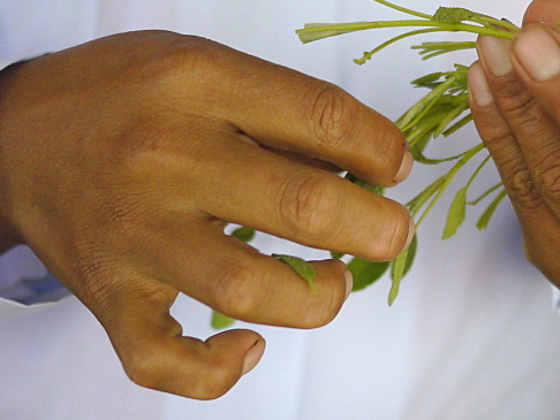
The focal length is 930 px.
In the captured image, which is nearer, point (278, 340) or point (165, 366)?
point (165, 366)

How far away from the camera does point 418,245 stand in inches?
25.7

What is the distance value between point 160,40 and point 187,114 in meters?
0.04

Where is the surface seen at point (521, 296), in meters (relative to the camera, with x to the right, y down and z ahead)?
(0.19, 0.07, 0.74)

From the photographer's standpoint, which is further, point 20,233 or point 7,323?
point 7,323

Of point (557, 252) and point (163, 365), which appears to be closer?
point (163, 365)

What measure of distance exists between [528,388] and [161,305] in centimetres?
49

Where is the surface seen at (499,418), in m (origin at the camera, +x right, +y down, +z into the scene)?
(0.19, 0.18, 0.77)

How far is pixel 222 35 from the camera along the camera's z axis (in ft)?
2.03

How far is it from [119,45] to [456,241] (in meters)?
0.33

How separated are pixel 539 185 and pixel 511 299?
1.09 feet

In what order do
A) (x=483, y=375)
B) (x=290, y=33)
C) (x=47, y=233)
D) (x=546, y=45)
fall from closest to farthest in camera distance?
(x=546, y=45) < (x=47, y=233) < (x=290, y=33) < (x=483, y=375)

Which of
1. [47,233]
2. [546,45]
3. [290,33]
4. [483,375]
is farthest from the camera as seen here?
[483,375]

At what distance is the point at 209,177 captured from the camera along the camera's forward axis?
1.23 feet

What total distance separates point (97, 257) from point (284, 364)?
29 cm

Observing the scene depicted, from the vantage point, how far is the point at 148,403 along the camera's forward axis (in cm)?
68

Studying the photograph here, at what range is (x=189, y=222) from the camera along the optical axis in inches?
15.0

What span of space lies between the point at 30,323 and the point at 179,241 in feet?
1.16

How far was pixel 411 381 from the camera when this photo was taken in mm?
710

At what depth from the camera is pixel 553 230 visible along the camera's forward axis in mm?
458

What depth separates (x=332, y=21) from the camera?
0.65 metres

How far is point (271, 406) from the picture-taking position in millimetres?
684

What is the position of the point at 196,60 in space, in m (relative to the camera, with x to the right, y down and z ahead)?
(-0.03, -0.06, 0.38)
